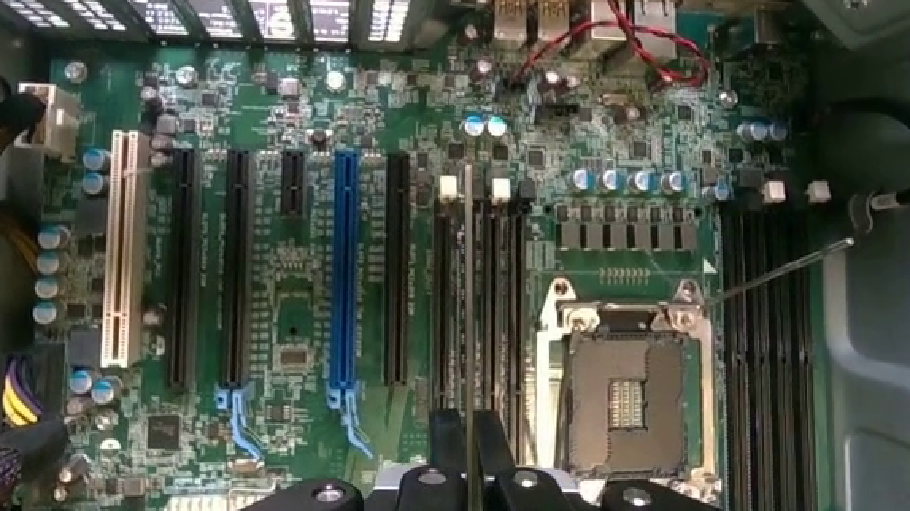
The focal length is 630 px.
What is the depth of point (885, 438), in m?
0.241
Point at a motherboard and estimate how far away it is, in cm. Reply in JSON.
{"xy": [308, 253], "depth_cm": 24.8}
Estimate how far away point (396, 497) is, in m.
0.107
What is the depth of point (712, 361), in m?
0.262
